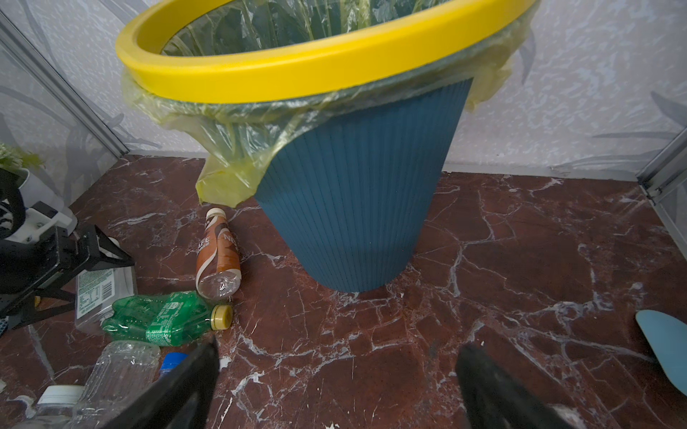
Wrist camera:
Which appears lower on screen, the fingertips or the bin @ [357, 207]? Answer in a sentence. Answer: The fingertips are lower in the 2D image.
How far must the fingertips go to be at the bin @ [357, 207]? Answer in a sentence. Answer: The separation between the fingertips and the bin @ [357, 207] measures 4.4 inches.
